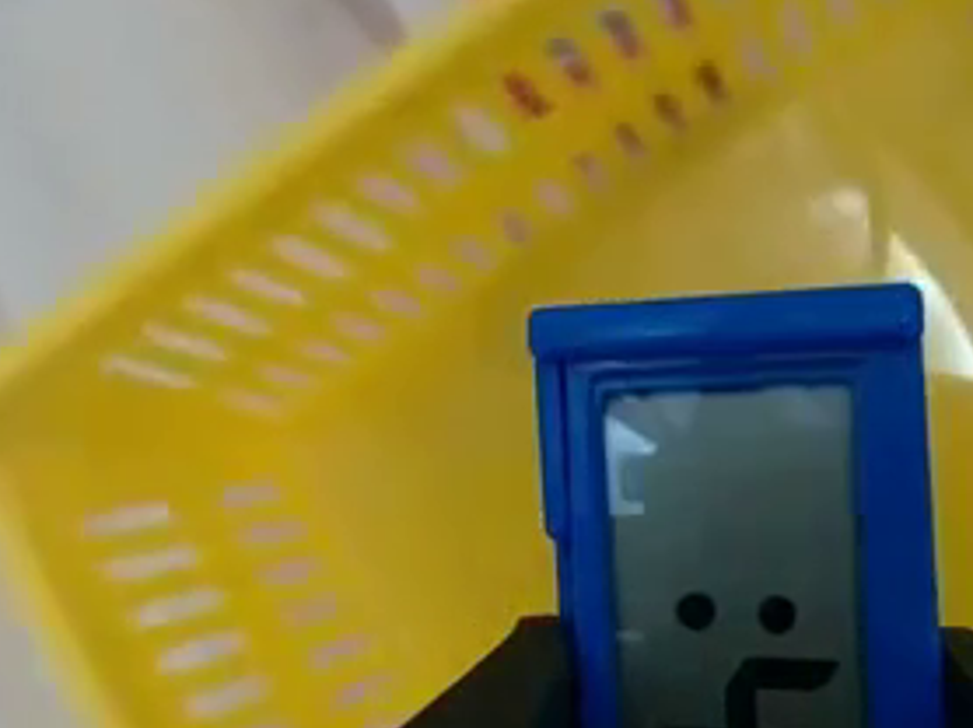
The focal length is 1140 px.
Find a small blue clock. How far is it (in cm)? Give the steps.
Pixel: (726, 404)
Endpoints: (580, 667), (940, 650)
Size in the image = sqrt((940 - 580)^2 + (667 - 650)^2) = 360 px
True size ≈ 3.0 cm
Distance = focal length * true size / size in the image = 1140 * 3.0 / 360 = 9.5 cm
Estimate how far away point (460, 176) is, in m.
0.15
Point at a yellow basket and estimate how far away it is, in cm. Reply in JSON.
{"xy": [918, 64], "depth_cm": 16.9}
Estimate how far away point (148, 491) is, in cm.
15.8
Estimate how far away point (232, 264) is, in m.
0.14
